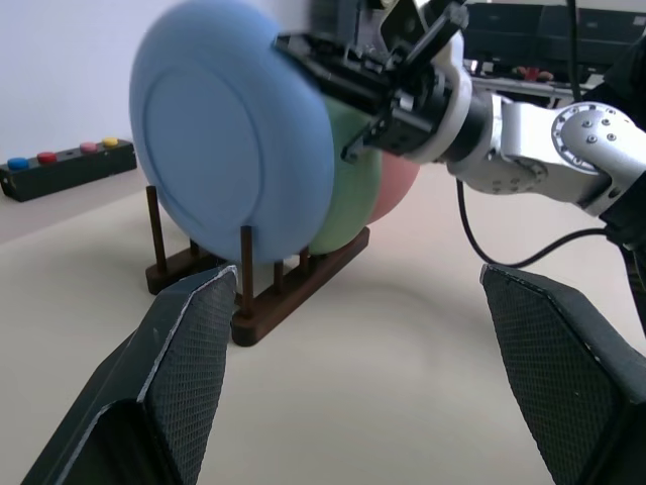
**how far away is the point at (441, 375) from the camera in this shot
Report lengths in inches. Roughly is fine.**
11 inches

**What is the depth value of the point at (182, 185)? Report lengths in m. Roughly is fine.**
0.29 meters

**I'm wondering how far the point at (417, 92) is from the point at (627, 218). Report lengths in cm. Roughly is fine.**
16 centimeters

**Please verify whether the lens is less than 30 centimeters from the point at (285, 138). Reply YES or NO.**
YES

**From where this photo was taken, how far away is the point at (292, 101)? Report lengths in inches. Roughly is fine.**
9 inches

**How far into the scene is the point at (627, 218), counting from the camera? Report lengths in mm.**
254 millimeters

